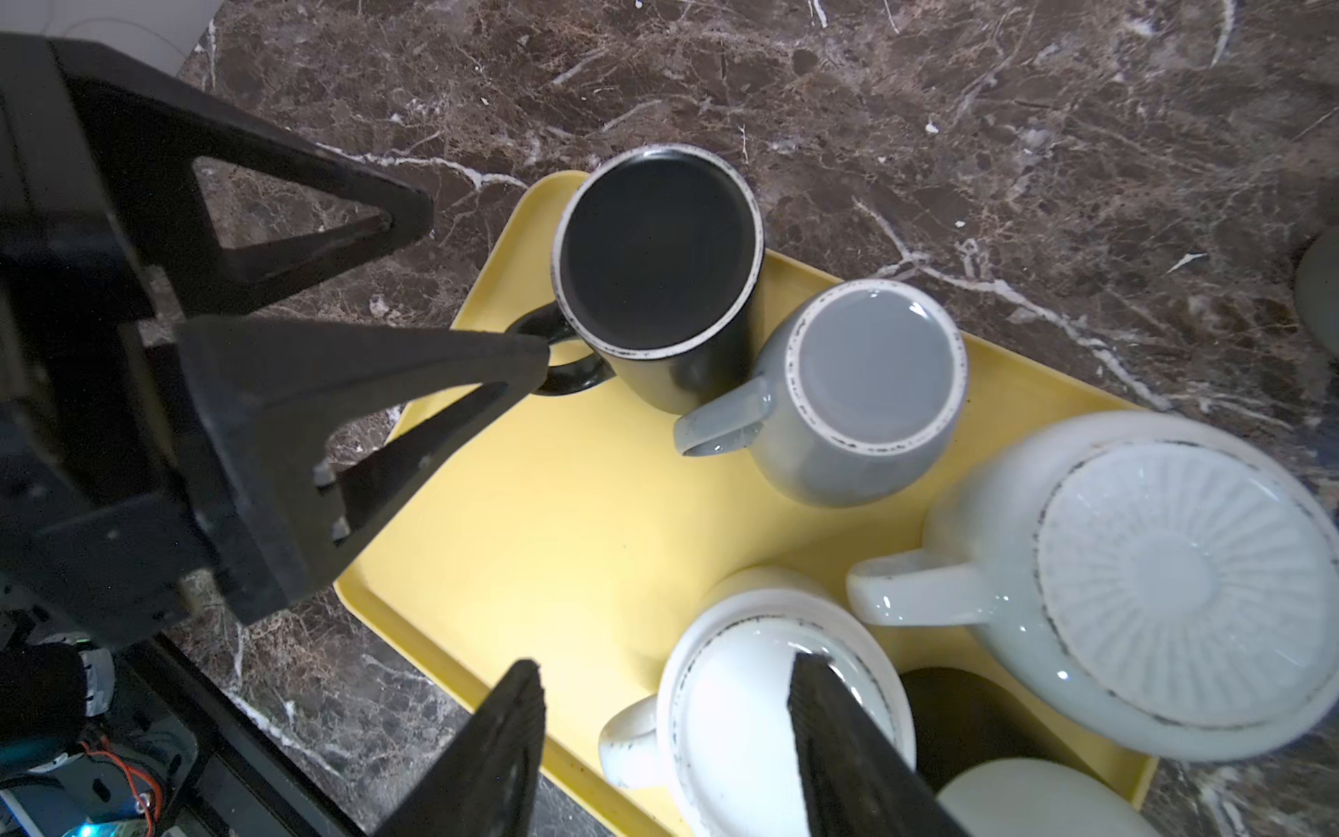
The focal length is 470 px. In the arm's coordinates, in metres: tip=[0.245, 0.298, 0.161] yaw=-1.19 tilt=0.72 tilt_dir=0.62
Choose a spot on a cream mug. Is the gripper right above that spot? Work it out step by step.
Cream mug: at (724, 695)
Going straight down, the gripper lands at: (704, 619)
Error right in the image ≈ 0.006 m
Error up in the image ≈ -0.022 m
Image right, in the arm's axes = (cos(yaw), sin(yaw)) = (cos(-1.19), sin(-1.19)) = (0.372, -0.928)
Image up, in the arm's axes = (-sin(yaw), cos(yaw)) = (0.928, 0.372)
Move = error right × image right + error up × image up = 0.006 × (0.372, -0.928) + (-0.022) × (0.928, 0.372) = (-0.018, -0.014) m
New position = tip + move = (0.245, 0.298) + (-0.018, -0.014) = (0.227, 0.284) m
Length of the move = √((-0.018)² + (-0.014)²) = 0.023 m
Lined up (within 0.02 m)? 0.023 ≥ 0.02, so no
